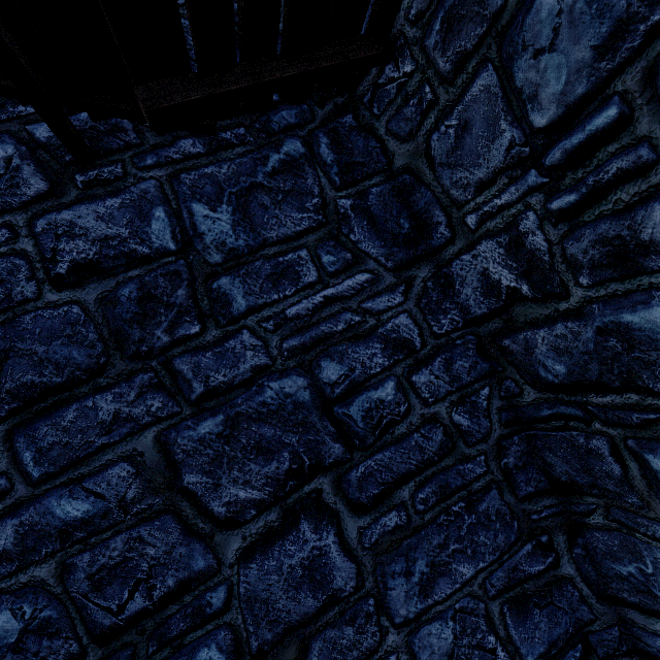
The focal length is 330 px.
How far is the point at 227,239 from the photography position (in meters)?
2.49

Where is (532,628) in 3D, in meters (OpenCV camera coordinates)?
(1.57, 2.31, 2.56)

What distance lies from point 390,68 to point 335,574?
3661 mm

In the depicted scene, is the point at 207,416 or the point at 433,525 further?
the point at 433,525

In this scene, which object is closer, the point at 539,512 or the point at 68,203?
the point at 68,203

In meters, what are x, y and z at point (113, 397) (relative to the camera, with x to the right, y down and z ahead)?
(-1.43, 0.45, 2.18)

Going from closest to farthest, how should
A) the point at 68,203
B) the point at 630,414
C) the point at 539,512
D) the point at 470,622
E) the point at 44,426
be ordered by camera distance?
the point at 630,414 → the point at 44,426 → the point at 68,203 → the point at 470,622 → the point at 539,512

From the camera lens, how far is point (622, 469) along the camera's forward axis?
7.05 feet

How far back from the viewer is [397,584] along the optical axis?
239 centimetres

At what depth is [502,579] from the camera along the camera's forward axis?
101 inches

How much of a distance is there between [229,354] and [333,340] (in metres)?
0.78

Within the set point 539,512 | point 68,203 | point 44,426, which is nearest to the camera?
point 44,426

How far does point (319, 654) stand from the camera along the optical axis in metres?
2.22

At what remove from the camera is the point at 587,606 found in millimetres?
2635

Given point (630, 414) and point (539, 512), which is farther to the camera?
point (539, 512)

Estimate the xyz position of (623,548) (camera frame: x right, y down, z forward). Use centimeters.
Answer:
(214, 159, 241)

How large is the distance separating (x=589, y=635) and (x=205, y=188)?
4.64 metres

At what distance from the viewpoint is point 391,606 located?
2.36 meters

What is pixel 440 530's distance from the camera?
252 cm

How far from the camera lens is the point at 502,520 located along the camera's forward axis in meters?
2.64

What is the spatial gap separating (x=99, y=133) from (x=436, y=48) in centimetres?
239

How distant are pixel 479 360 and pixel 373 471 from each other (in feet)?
4.02

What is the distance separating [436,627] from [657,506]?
1686 mm
